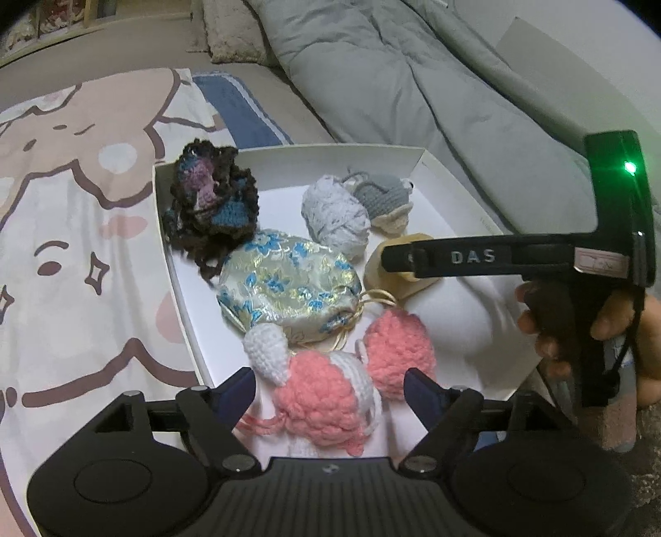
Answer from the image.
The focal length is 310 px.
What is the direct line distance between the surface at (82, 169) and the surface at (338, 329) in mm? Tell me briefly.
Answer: Roughly 310 mm.
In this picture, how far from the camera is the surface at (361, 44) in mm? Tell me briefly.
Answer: Maybe 420 mm.
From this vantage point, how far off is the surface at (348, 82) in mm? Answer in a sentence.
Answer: The surface at (348, 82) sits about 384 mm away.
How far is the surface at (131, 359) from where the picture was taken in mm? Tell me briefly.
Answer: 168 mm or so.
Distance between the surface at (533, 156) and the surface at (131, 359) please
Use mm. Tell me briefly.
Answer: Somewhere around 468 mm.
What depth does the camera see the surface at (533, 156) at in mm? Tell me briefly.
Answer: 299 mm or so.
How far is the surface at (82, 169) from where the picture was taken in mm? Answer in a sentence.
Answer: Its depth is about 223 mm.
